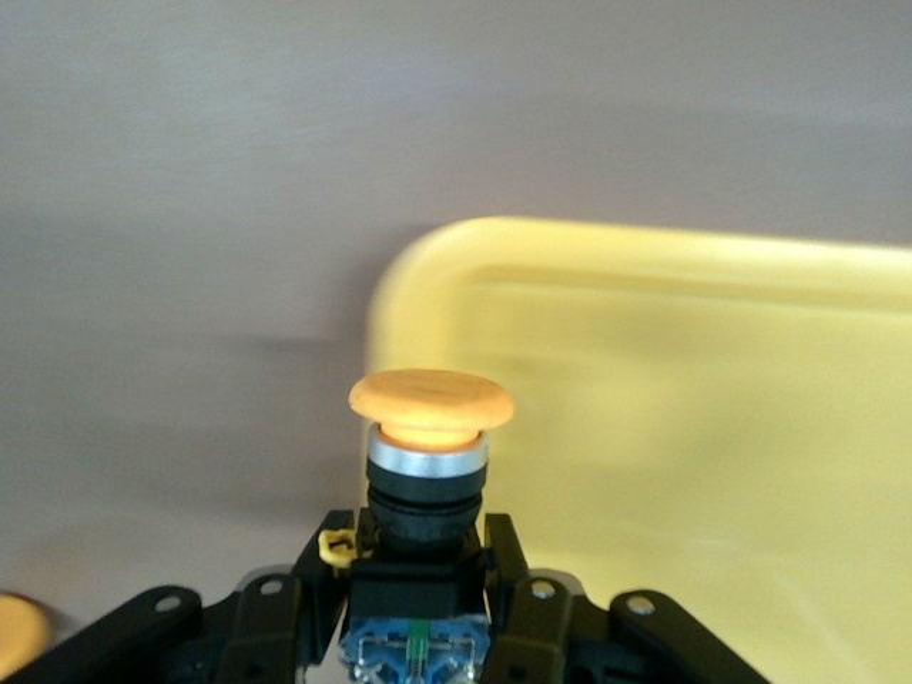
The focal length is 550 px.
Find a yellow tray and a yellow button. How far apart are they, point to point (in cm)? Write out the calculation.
Yellow tray: at (704, 448), depth ≈ 21.7 cm
Yellow button: at (425, 409), depth ≈ 12.3 cm
Gap in the image plane ≈ 10.8 cm
Depth gap = 21.7 − 12.3 = 9.4 cm
Straight-line distance = √(gap in the image plane² + depth gap²) = √(10.8² + 9.4²) = 14.3 cm
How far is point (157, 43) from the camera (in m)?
0.18
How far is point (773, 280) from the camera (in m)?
0.18
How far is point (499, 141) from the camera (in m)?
0.19
